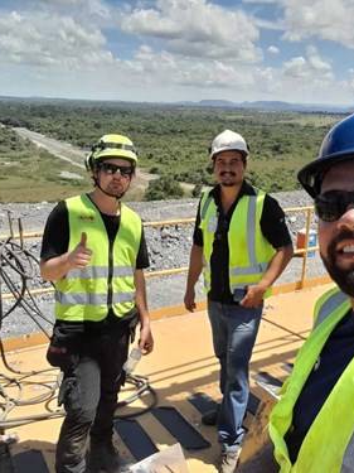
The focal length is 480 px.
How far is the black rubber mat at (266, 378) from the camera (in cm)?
470.7
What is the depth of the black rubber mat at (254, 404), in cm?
423.0
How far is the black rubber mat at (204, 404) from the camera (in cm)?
425.0
